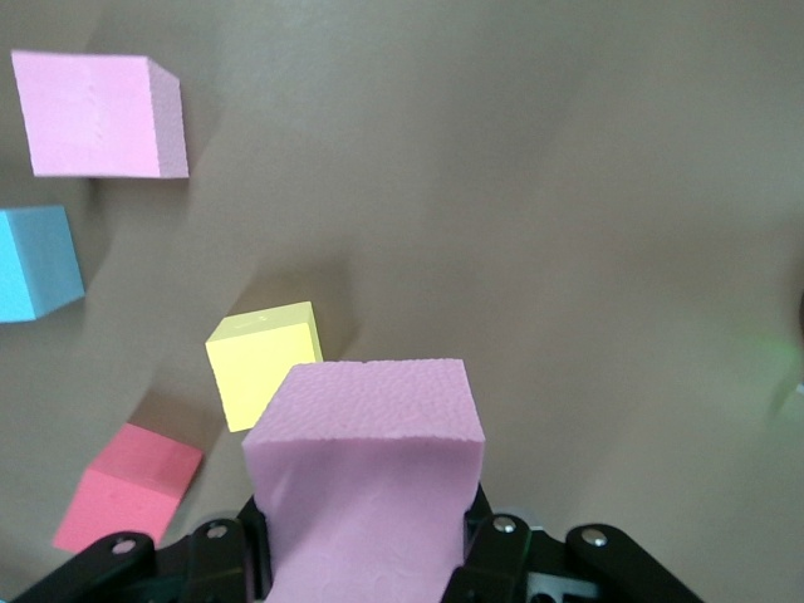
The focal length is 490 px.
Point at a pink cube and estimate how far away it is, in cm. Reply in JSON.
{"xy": [132, 489], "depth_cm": 30.5}
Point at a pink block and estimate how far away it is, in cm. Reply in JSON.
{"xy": [102, 113], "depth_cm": 25.3}
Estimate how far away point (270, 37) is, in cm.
30.7
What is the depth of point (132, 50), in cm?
29.8
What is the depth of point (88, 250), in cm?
32.2
